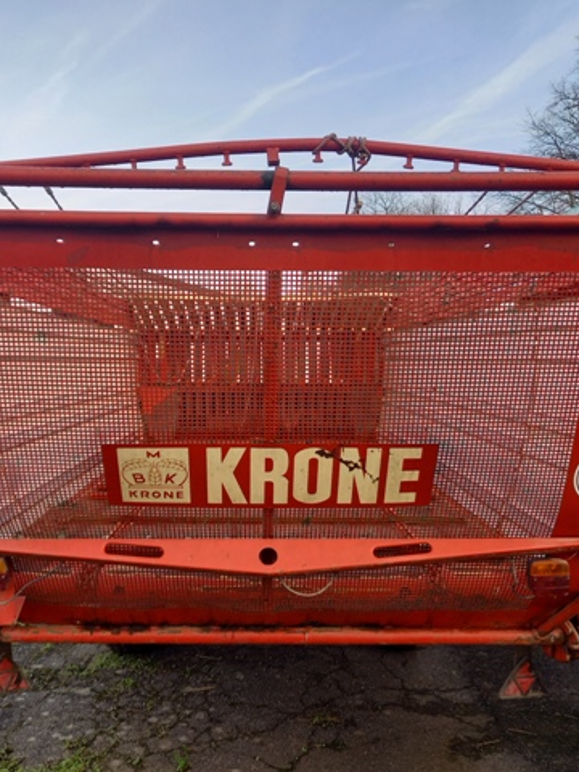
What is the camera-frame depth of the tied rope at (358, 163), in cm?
220.0
